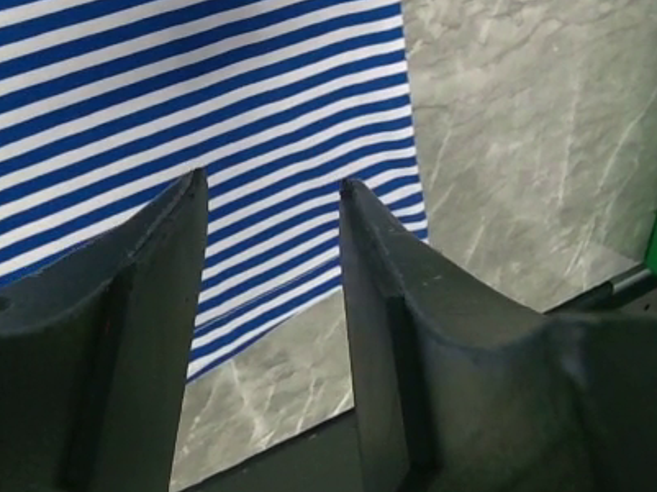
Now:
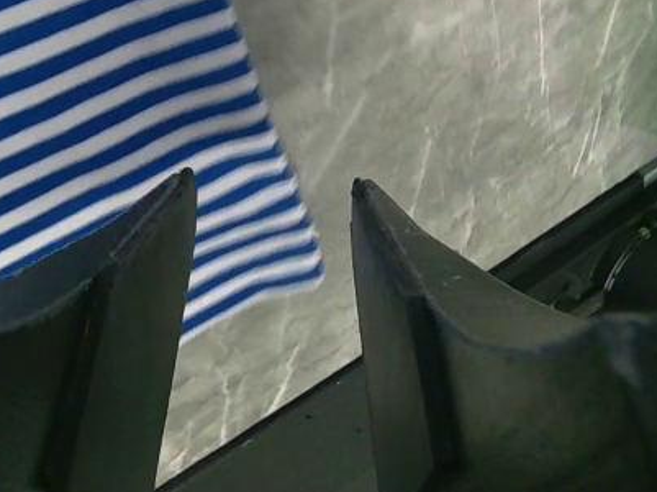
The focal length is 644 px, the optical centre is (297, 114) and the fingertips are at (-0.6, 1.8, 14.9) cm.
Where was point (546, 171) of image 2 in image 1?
[549, 266]
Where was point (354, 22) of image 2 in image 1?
[458, 136]
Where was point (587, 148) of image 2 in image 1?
[579, 254]
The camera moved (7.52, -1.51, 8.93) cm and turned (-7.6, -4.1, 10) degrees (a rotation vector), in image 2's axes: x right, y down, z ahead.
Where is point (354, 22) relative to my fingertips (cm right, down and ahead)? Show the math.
Match in image 1: (458, 136)
Lens distortion: small
Corrected for the turn = (458, 136) rotated by (7.6, 4.1, -10) degrees = (503, 17)
Disparity in x = 503 − 354 = 149 px
Pixels from centre = 503 − 297 = 206 px
Depth = (focal length × move right − pixels from centre × move ahead) ÷ disparity = (644 × 7.52 − 206 × 8.93) ÷ 149 = (4842.88 − 1839.58) ÷ 149 = 3003.3 ÷ 149 = 20.2 cm
Right of the camera = (x − centre x) × depth ÷ focal length = (354 − 297) × 20.2 ÷ 644 = 1.8 cm
Down from the camera = (y − centre y) × depth ÷ focal length = (22 − 114) × 20.2 ÷ 644 = -2.9 cm
Offset = (right, down, depth) − fingertips = (1.8, -2.9, 20.2) − (-0.6, 1.8, 14.9) = (2.4, -4.7, 5.3) cm
Would closing now pinch that exact spot? no
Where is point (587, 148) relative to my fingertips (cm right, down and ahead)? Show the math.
Match in image 1: (579, 254)
Lens distortion: small
Corrected for the turn = (579, 254) rotated by (7.6, 4.1, -10) degrees = (644, 115)
Disparity in x = 644 − 587 = 57 px
Pixels from centre = 644 − 297 = 347 px
Depth = (focal length × move right − pixels from centre × move ahead) ÷ disparity = (644 × 7.52 − 347 × 8.93) ÷ 57 = (4842.88 − 3098.71) ÷ 57 = 1744.17 ÷ 57 = 30.6 cm
Right of the camera = (x − centre x) × depth ÷ focal length = (587 − 297) × 30.6 ÷ 644 = 13.8 cm
Down from the camera = (y − centre y) × depth ÷ focal length = (148 − 114) × 30.6 ÷ 644 = 1.6 cm
Offset = (right, down, depth) − fingertips = (13.8, 1.6, 30.6) − (-0.6, 1.8, 14.9) = (14.4, -0.2, 15.7) cm
Would closing now pinch that exact spot? no
